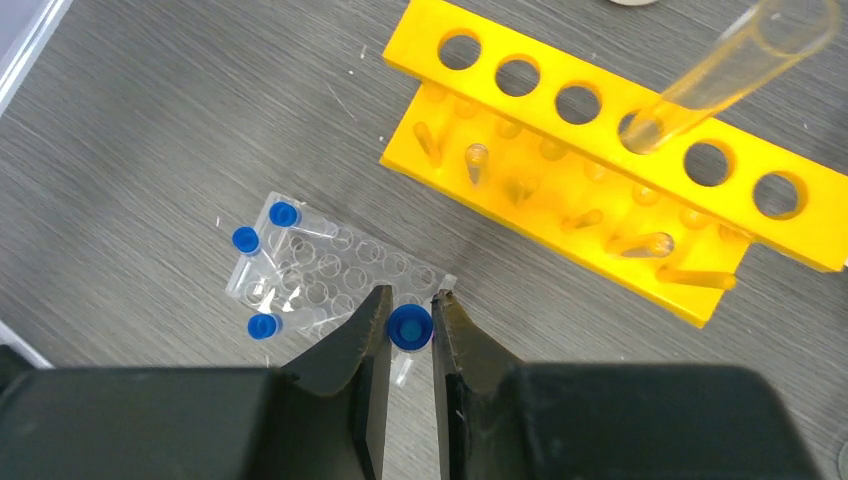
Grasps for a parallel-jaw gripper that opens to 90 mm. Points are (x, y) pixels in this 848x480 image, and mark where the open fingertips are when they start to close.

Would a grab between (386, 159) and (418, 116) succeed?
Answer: No

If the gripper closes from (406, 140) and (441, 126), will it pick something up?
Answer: Yes

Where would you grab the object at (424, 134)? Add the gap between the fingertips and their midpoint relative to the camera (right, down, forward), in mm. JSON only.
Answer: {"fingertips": [[394, 165], [459, 118]], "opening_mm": 52, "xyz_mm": [5, -68, 286]}

